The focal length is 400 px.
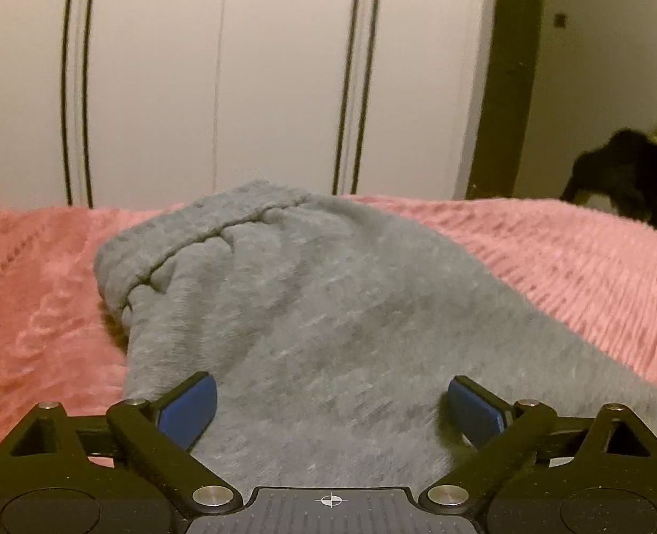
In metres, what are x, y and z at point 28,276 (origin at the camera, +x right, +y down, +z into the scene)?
(-0.222, 0.004, 0.236)

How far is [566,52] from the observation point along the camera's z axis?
1.79 m

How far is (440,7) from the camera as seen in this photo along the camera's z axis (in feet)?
3.43

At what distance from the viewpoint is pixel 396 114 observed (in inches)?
46.08

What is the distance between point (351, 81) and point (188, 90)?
0.47 meters

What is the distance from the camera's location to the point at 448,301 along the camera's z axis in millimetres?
191

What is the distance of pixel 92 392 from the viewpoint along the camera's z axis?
0.513 ft

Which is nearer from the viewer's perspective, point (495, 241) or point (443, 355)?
point (443, 355)

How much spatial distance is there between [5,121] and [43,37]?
1.036 feet

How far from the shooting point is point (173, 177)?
1148 mm

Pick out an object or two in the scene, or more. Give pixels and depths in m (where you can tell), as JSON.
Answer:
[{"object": "gathered waistband", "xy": [201, 234]}, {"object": "pink bedspread", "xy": [595, 273], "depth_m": 0.316}, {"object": "grey pants", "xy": [329, 316], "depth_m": 0.174}]

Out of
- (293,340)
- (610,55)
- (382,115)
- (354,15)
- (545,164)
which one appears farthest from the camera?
(545,164)

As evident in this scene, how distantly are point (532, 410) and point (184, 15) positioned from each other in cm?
122.3

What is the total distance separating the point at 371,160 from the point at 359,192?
106mm

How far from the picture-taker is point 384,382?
165 millimetres

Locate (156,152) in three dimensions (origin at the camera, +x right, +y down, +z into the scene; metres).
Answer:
(-0.520, -0.352, 1.105)

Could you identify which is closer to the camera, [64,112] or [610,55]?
[64,112]

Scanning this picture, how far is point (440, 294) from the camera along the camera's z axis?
192mm
